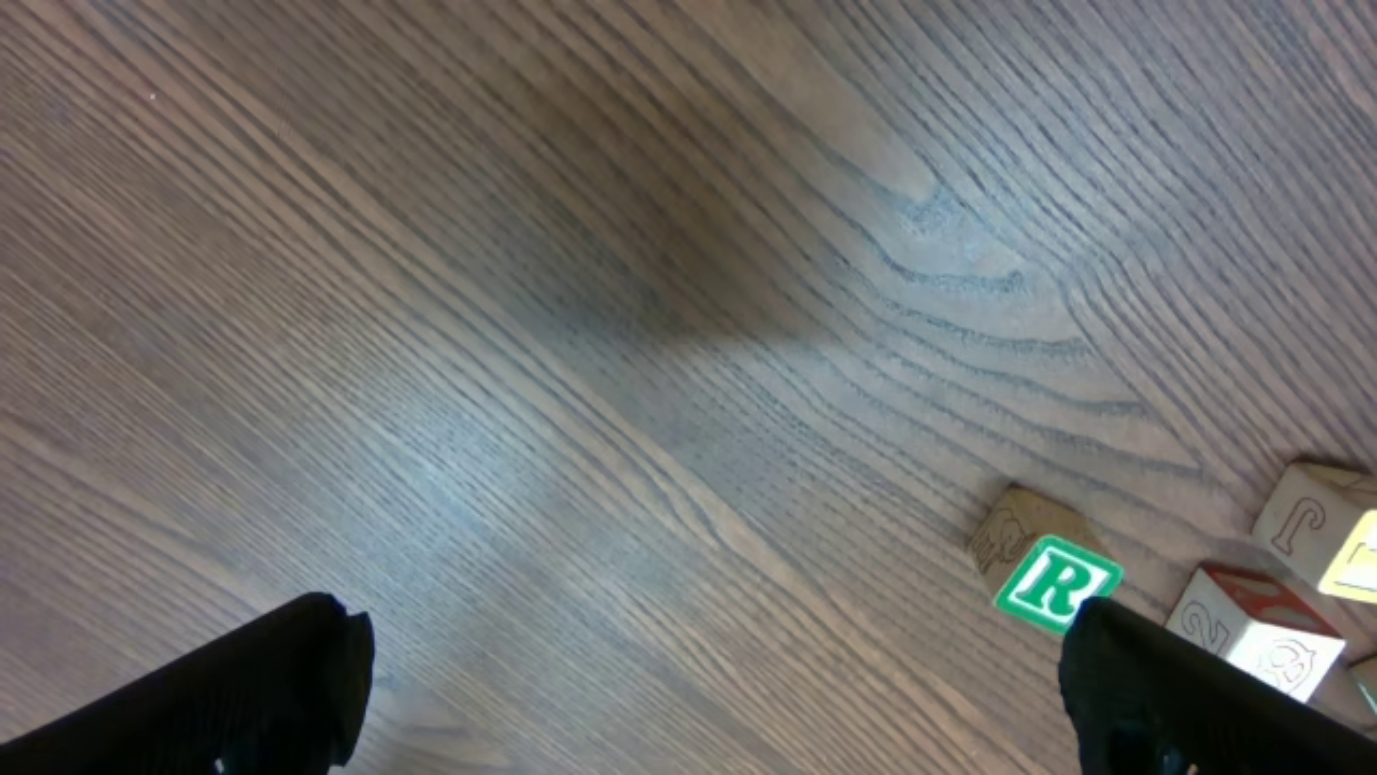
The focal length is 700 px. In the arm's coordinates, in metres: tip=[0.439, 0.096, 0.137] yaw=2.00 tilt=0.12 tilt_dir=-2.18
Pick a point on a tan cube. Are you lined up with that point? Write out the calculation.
Tan cube: pixel (1317, 524)
Spot straight below the gripper: (714, 343)
Offset right in the picture: about 0.185 m
Offset up in the picture: about -0.045 m
Picture right, in the arm's axes = (cos(yaw), sin(yaw)) = (cos(2.00), sin(2.00)) = (-0.416, 0.909)
Picture up, in the arm's axes = (-sin(yaw), cos(yaw)) = (-0.909, -0.416)
Move = offset right * picture right + offset up * picture up = 0.185 * (-0.416, 0.909) + (-0.045) * (-0.909, -0.416) = (-0.036, 0.187) m
New position = tip + move = (0.439, 0.096) + (-0.036, 0.187) = (0.403, 0.283) m
Distance to move = sqrt((-0.036)^2 + 0.187^2) = 0.190 m
Lined up (within 0.02 m)? 0.190 >= 0.02, so no
